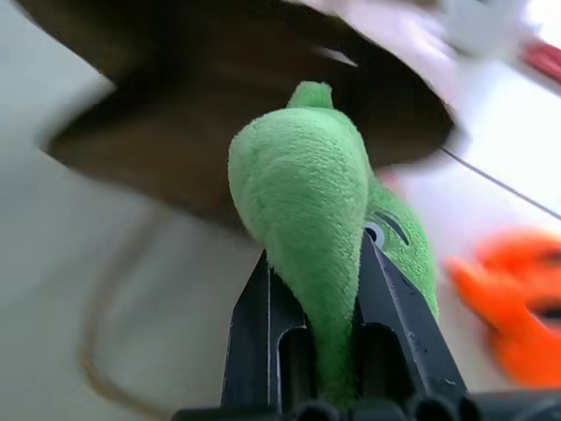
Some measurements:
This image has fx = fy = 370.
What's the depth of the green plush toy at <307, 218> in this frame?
I'd say 6.3 cm.
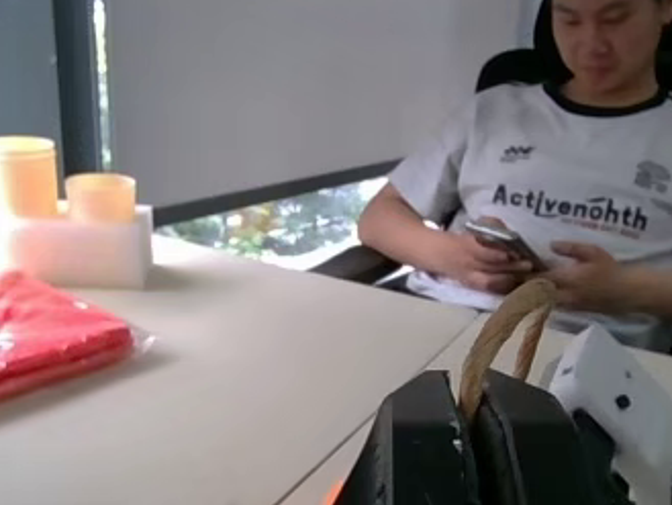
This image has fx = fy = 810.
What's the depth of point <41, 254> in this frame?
I'd say 70.4 cm.
